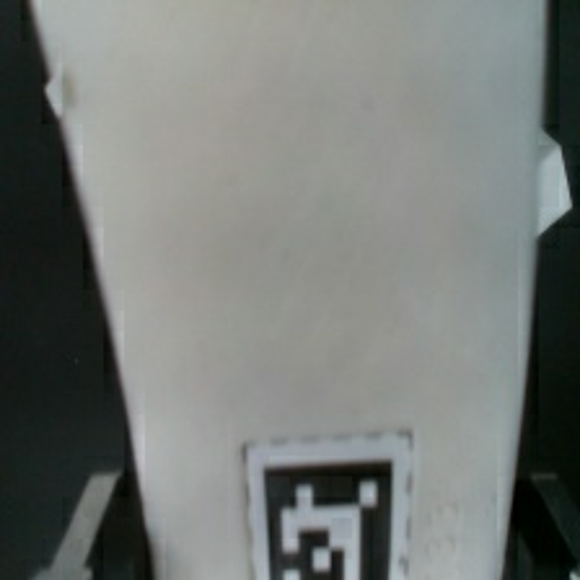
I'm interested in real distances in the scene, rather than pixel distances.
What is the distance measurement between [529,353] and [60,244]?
28.4 cm

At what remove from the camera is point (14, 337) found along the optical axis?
25.3 cm

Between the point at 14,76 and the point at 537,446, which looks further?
the point at 537,446

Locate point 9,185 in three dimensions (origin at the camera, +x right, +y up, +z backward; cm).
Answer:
(-15.8, 3.1, -22.7)

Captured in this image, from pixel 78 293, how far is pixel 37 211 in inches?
1.33

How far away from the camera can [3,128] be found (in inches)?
8.62

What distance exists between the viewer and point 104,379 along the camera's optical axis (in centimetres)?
26.1

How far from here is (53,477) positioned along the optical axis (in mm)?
282

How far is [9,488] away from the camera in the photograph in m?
0.285

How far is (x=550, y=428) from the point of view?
27.1cm

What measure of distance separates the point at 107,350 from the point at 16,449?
83 millimetres

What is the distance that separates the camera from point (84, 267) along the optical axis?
0.240 meters

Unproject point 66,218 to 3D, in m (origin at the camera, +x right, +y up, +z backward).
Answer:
(-0.129, 0.021, -0.232)

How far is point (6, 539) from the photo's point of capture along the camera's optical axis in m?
0.297

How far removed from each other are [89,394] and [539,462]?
300 mm

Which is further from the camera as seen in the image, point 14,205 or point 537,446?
point 537,446

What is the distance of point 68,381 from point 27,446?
0.047 metres

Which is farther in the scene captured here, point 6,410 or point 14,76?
point 6,410

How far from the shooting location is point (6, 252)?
0.238 meters

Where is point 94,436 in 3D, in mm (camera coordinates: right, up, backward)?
(-132, -56, -273)

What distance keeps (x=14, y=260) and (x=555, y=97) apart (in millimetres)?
305
